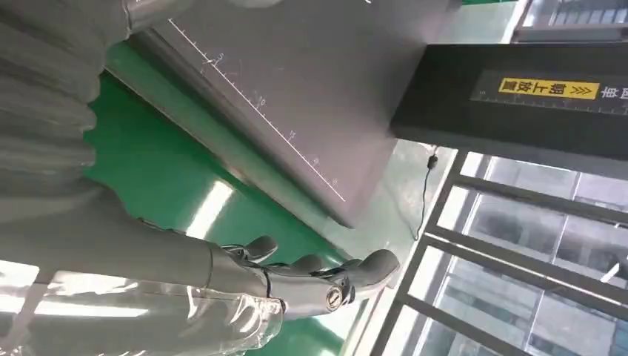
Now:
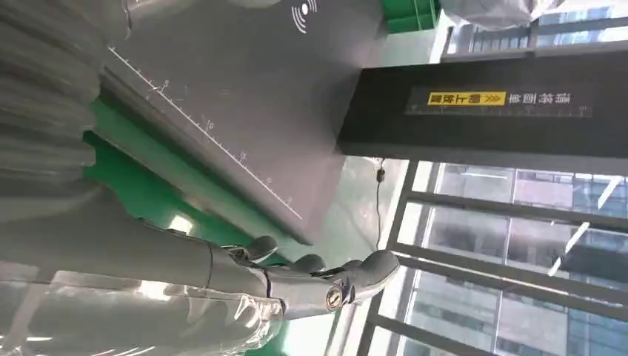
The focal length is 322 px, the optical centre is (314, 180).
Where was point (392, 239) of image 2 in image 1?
[432, 223]
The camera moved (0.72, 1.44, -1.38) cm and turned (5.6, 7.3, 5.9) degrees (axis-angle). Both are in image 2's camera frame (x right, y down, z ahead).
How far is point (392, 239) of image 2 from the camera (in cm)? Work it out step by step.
Match in image 1: (432, 223)
Lens distortion: small
Corrected for the turn = (432, 223) rotated by (-5.6, -7.3, -5.9) degrees = (394, 243)
Parallax in y = 243 - 239 = 4 px, too small to triangulate
Depth ~ 252.7 cm
